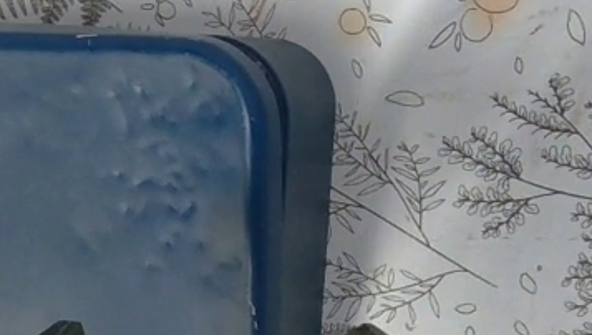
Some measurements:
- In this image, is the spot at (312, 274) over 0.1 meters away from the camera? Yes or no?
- yes
